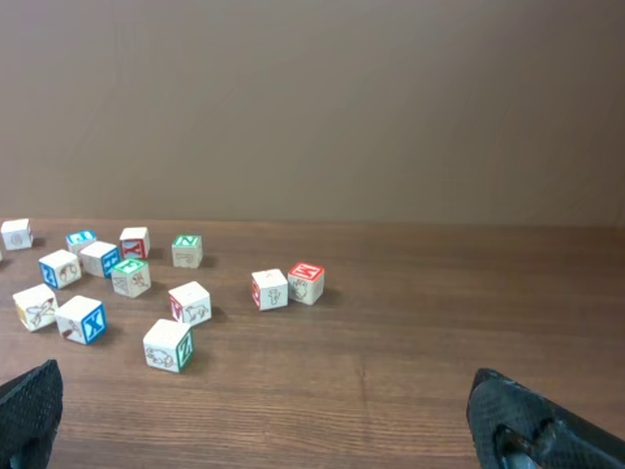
After mirroring the image left-to-right, is the green-lettered cube seen at (x=129, y=272) on the right or left side?
Answer: right
If a left-to-right scan line sweeps across the photo, does it pass the gripper after or before the pale cube seen at (x=37, y=304)?
Answer: after
Should someone behind the camera, looking the same way, grab the green-lettered cube seen at (x=129, y=272) with their right or left hand to avoid reaching across their body?
Answer: left
